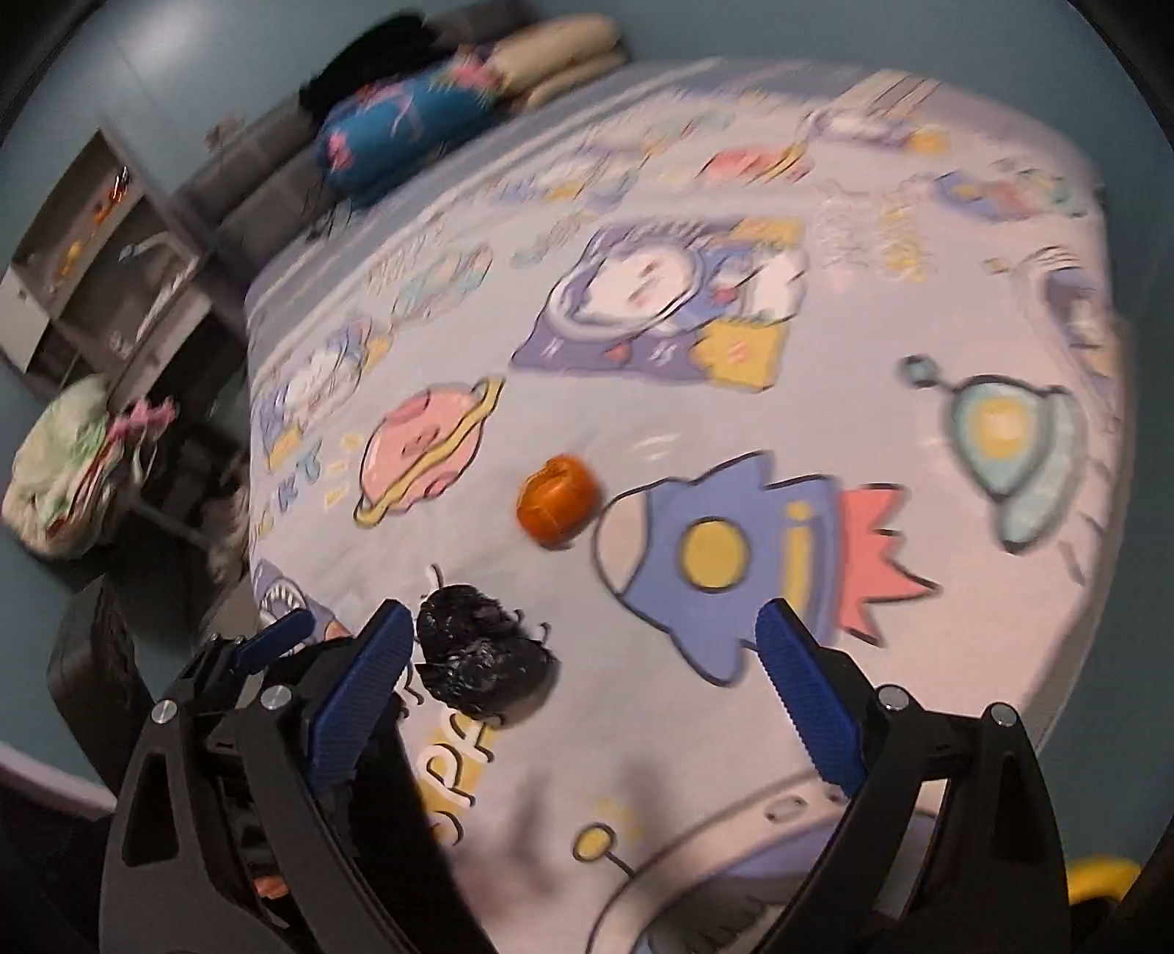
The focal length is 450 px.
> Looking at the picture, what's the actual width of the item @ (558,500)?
2.3 in
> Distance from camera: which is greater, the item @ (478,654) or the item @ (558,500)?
the item @ (558,500)
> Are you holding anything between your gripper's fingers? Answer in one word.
No
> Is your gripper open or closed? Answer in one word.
Open
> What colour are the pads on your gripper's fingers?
Dark blue
